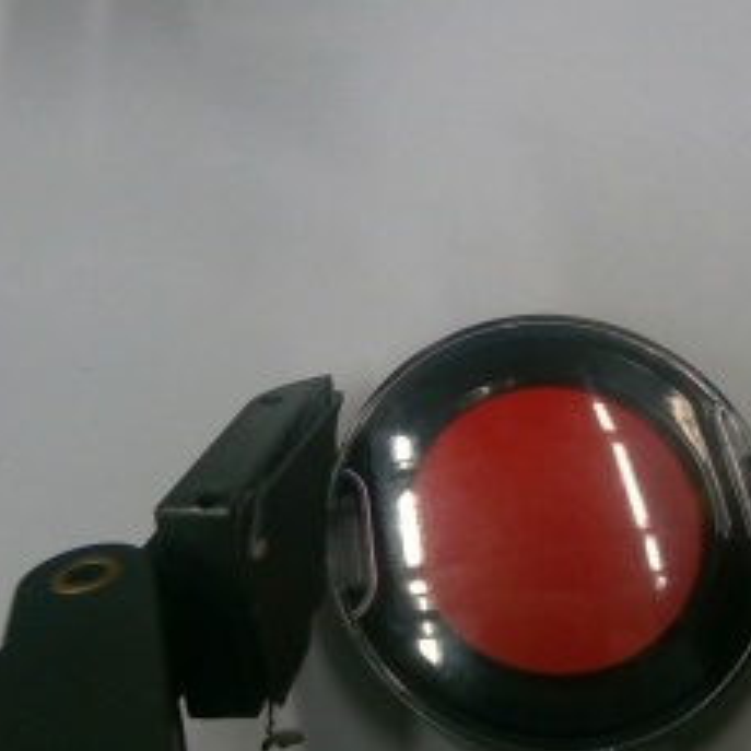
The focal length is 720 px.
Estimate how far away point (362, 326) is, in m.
0.119
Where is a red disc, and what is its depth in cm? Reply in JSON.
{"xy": [559, 503], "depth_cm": 9.6}
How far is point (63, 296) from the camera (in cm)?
12.2
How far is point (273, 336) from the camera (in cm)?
11.8
